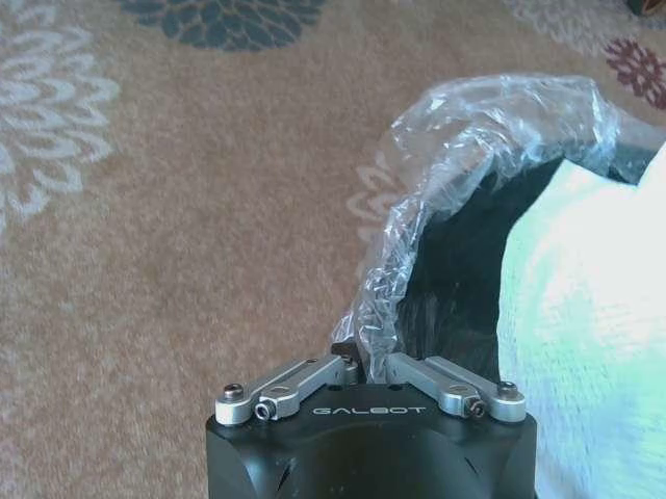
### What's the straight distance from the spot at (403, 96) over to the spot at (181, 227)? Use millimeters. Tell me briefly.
approx 415 mm

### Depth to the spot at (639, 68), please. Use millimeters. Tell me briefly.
Looks like 914 mm.

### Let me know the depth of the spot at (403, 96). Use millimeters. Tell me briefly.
666 mm.

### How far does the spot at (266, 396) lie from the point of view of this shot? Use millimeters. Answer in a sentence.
The camera is 135 mm from the spot at (266, 396).

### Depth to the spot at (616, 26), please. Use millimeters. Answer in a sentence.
I'd estimate 968 mm.

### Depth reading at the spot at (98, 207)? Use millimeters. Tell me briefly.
Estimated at 457 mm.

